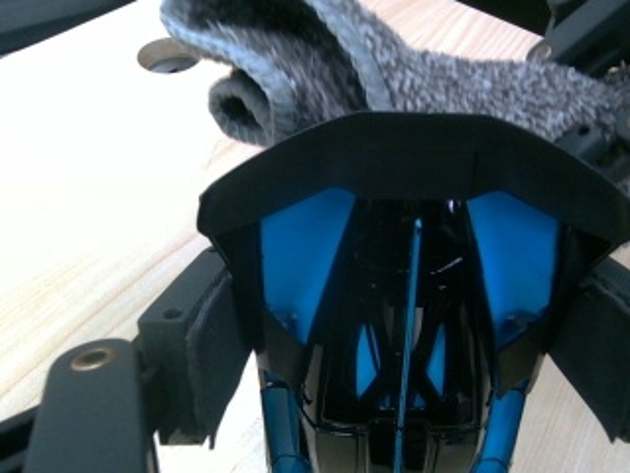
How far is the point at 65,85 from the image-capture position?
0.326 metres

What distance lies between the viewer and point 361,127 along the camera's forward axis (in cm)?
6.4

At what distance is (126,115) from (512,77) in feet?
0.907

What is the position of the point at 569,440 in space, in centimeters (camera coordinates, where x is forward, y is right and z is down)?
(19.0, 12.1, 9.7)

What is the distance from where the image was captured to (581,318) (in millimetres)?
70

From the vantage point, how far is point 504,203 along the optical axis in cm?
7.1

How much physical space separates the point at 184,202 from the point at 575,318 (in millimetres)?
235

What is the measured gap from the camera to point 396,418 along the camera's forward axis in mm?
88

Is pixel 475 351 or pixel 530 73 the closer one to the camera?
pixel 475 351

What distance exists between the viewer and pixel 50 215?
261 millimetres

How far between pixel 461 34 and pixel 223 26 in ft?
1.137

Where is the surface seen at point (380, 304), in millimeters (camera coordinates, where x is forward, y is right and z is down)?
(85, 13, 14)

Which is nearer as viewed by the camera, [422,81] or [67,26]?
[422,81]

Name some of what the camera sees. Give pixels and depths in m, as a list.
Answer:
- small dark round disc (170, 56): 0.362 m

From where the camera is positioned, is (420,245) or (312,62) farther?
(312,62)

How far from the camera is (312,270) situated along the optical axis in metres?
0.083

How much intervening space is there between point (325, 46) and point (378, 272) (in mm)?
56

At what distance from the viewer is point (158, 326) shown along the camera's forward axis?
0.069m
